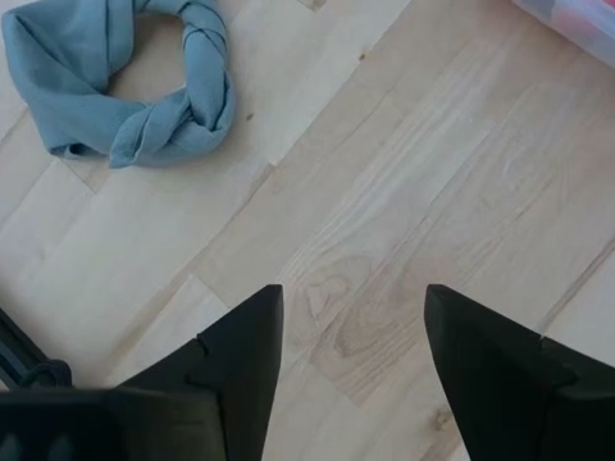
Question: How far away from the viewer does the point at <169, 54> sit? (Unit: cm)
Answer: 29.9

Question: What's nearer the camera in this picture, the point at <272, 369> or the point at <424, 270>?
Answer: point at <272, 369>

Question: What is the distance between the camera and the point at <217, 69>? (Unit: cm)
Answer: 26.6

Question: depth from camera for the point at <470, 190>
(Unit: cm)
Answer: 25.2

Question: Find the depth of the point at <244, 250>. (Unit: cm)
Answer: 27.8

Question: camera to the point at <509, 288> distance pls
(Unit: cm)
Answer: 24.3

